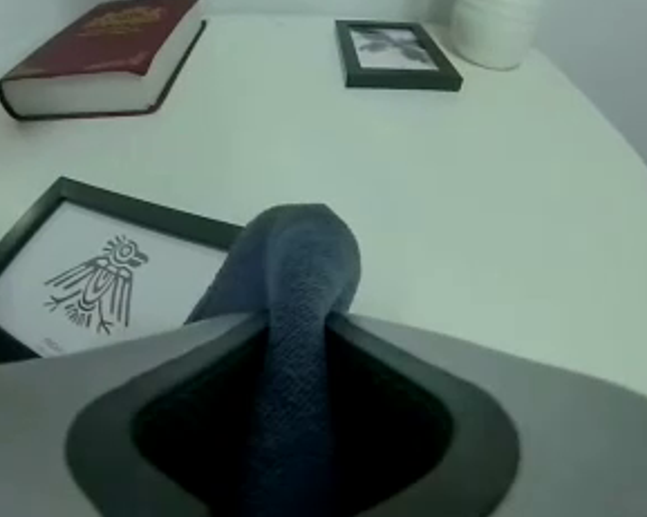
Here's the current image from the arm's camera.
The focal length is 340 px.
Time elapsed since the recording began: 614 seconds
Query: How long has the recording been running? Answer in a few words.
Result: 614 seconds
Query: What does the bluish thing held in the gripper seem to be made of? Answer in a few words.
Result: Soft, textured fabric
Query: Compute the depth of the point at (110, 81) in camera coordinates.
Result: 213 mm.
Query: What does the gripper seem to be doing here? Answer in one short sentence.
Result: It seems to be holding a dark blue cloth over the table, perhaps to wipe or move it.
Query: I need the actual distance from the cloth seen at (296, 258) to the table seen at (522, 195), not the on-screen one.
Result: 173 mm.
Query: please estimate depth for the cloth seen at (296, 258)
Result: 115 mm.
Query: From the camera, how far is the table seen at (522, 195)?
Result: 208 mm.
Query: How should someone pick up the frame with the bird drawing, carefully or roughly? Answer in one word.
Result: Carefully
